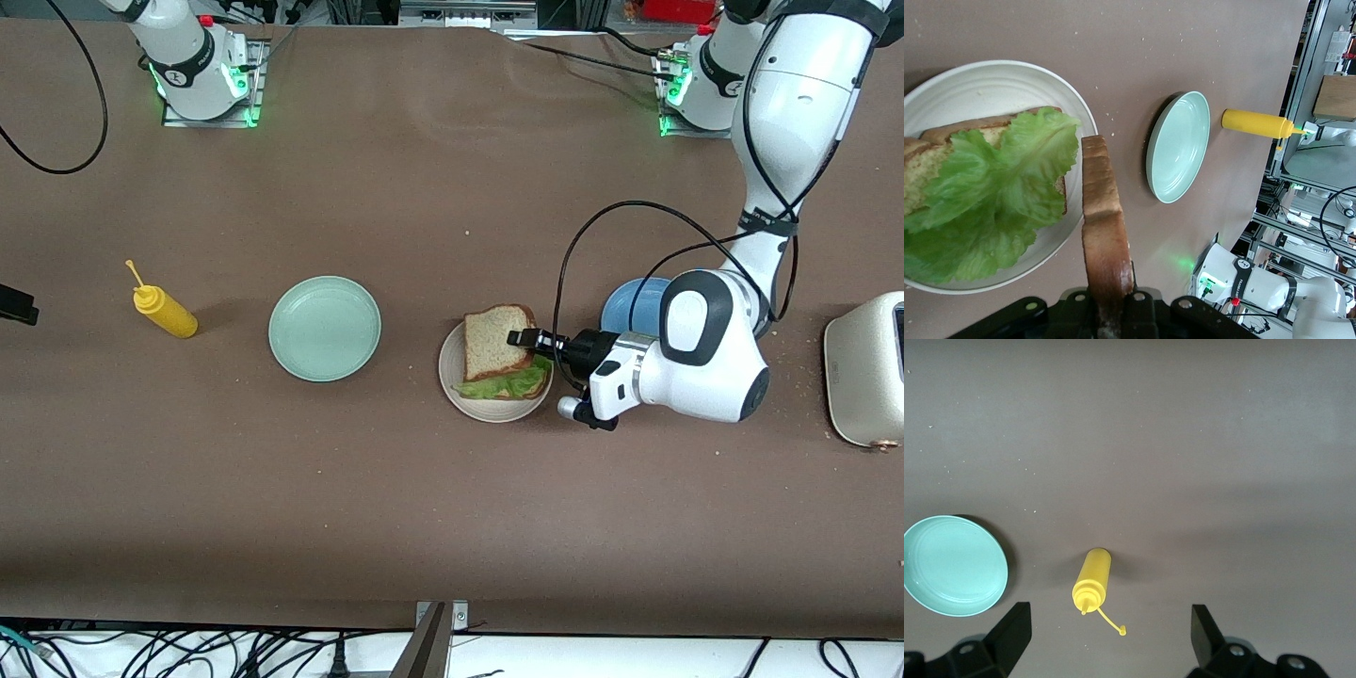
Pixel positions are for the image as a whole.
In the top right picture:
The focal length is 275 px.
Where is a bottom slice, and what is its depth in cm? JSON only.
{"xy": [946, 151], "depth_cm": 18.7}
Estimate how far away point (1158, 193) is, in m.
0.484
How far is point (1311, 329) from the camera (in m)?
0.717
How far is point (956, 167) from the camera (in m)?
0.188
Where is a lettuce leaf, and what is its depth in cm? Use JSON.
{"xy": [989, 199], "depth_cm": 20.7}
